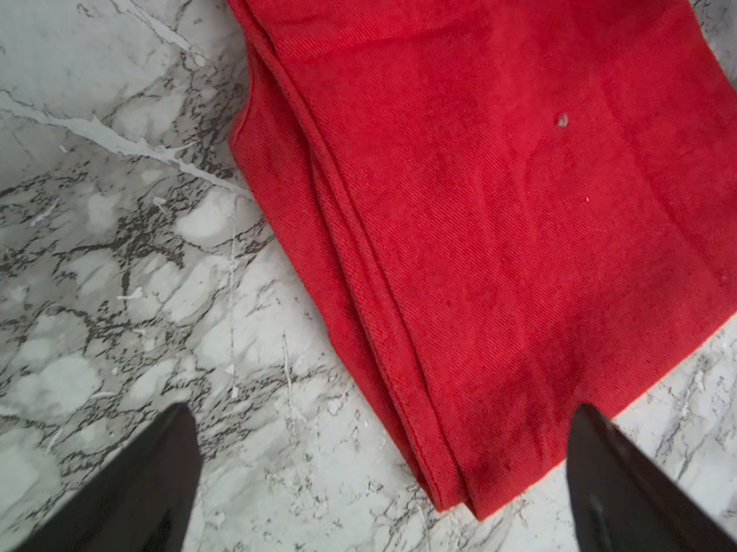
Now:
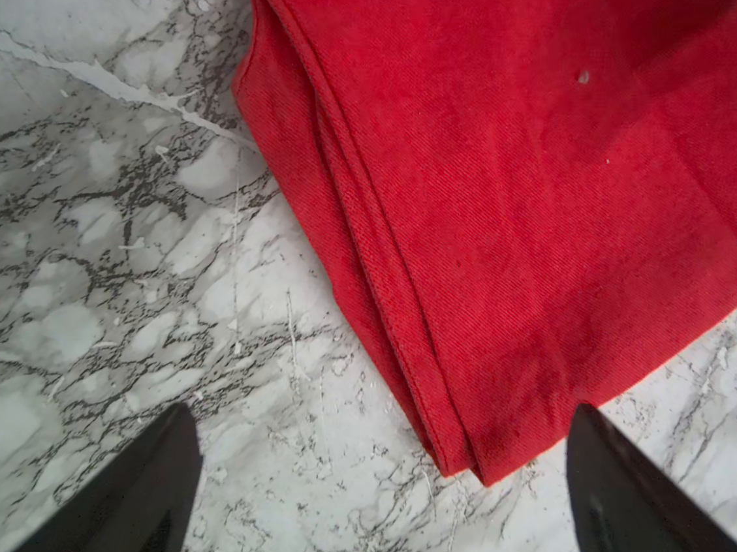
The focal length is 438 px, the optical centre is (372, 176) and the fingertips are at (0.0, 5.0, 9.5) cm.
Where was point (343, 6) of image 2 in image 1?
[335, 63]
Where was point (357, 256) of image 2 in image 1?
[351, 299]
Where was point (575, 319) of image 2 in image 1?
[560, 352]
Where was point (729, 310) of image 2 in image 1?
[703, 339]
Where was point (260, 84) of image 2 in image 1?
[256, 137]
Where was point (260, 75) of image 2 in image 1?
[257, 129]
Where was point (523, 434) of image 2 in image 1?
[513, 468]
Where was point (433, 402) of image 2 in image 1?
[427, 439]
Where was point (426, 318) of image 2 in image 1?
[418, 358]
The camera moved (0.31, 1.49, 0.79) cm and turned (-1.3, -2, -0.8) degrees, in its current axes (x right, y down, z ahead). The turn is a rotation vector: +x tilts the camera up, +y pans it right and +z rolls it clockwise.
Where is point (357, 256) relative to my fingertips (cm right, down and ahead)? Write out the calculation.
Match in image 1: (351, 299)
Lens distortion: small, but non-square pixels can throw off triangulation
Depth by eye ≈ 18.7 cm
Right of the camera ≈ -0.7 cm
Down from the camera ≈ 3.2 cm
From the fingertips = (right, down, depth) - fingertips = (-0.7, 3.2, 18.7) - (0.0, 5.0, 9.5) = (-0.7, -1.8, 9.2) cm
Between the fingers? no
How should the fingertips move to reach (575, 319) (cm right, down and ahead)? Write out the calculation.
Match in image 1: (560, 352)
Lens distortion: small, but non-square pixels can throw off triangulation
Depth by eye ≈ 21.4 cm
Right of the camera ≈ 9.9 cm
Down from the camera ≈ 6.5 cm
From the fingertips = (right, down, depth) - fingertips = (9.9, 6.5, 21.4) - (0.0, 5.0, 9.5) = (9.9, 1.5, 11.9) cm
Between the fingers? no
